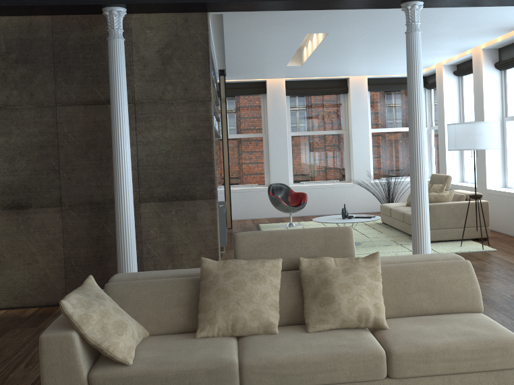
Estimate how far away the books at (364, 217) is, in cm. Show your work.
Edge pixels: (353, 216), (378, 216)
Physical size ≈ 36.5 cm
Size in the image = 378 - 353 = 25 px
Focal length ≈ 600 px
Depth = focal length × physical size / size in the image = 600 × 36.5 / 25 = 876.0 cm
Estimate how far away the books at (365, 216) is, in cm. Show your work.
Edge pixels: (353, 216), (376, 216)
Physical size ≈ 33.9 cm
Size in the image = 376 - 353 = 23 px
Depth = focal length × physical size / size in the image = 600 × 33.9 / 23 = 884.3 cm
